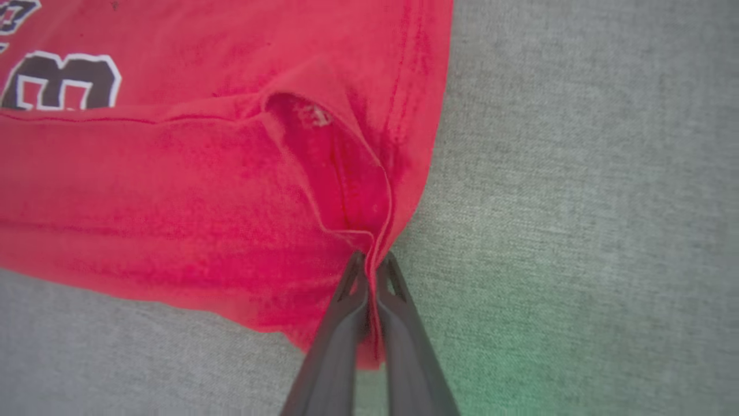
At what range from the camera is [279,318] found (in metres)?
0.101

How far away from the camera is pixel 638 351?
0.089 metres

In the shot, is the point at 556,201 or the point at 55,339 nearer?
the point at 556,201

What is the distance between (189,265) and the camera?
107mm

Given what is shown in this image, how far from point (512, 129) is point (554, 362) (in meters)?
0.080

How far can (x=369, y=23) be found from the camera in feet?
0.349

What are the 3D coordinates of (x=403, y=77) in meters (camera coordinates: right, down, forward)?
(0.012, -0.046, 0.101)

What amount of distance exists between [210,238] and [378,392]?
8.3cm

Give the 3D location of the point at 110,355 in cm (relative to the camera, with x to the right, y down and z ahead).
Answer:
(-11.1, 6.4, 11.8)

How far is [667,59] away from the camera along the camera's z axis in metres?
0.098

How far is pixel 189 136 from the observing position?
0.362 feet

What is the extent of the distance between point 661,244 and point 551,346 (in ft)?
0.164

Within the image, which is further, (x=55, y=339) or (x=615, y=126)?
(x=55, y=339)

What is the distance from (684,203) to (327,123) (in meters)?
0.124

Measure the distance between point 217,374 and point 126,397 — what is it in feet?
0.158

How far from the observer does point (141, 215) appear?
11.1 cm

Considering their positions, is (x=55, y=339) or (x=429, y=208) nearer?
(x=429, y=208)

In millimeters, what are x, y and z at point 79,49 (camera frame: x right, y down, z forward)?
(-136, -74, 127)

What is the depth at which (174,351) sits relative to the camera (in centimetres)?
11.3

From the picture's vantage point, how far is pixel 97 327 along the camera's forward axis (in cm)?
12.0

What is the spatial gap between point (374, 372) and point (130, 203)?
4.53 inches
